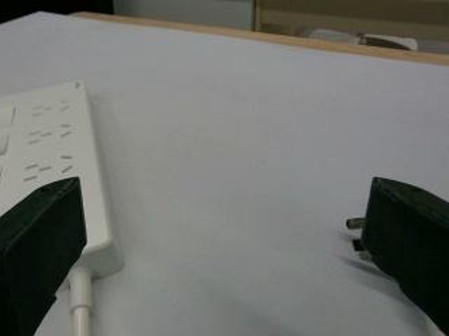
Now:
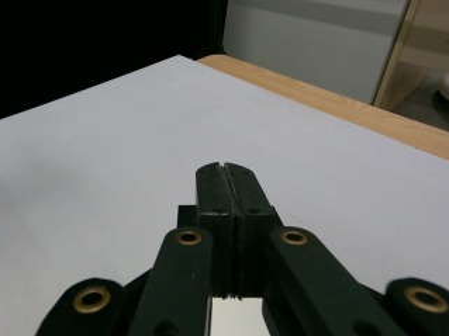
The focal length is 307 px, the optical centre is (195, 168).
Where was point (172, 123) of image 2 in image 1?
[25, 46]
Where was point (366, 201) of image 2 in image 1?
[152, 58]
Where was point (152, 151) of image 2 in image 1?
[5, 60]
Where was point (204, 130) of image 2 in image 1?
[50, 45]
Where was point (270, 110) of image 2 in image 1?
[105, 30]
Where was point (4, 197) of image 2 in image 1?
out of view
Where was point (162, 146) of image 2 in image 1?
[14, 58]
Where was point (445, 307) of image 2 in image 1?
on the gripper
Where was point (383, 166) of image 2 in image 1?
[171, 42]
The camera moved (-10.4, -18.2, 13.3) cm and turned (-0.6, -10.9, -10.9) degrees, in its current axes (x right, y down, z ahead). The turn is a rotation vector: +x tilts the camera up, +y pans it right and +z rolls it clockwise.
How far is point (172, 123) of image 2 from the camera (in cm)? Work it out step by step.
Same point in image 1: (25, 46)
Lens distortion: small
Without the rotation = (25, 46) rotated by (0.6, 10.9, 10.9) degrees = (118, 29)
Disparity in y = 29 − 123 = -94 px
Pixels from centre = 29 − 168 = -139 px
Depth = (focal length × move down − pixels from centre × move ahead) ÷ disparity = (307 × (-18.2) − (-139) × 13.3) ÷ (-94) = (-5587.4 − (-1848.7)) ÷ (-94) = -3738.7 ÷ (-94) = 39.8 cm
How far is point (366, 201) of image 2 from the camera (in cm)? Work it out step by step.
Same point in image 1: (152, 58)
Lens distortion: small
Without the rotation = (152, 58) rotated by (0.6, 10.9, 10.9) degrees = (232, 54)
Disparity in y = 54 − 201 = -147 px
Pixels from centre = 54 − 168 = -114 px
Depth = (focal length × move down − pixels from centre × move ahead) ÷ disparity = (307 × (-18.2) − (-114) × 13.3) ÷ (-147) = (-5587.4 − (-1516.2)) ÷ (-147) = -4071.2 ÷ (-147) = 27.7 cm
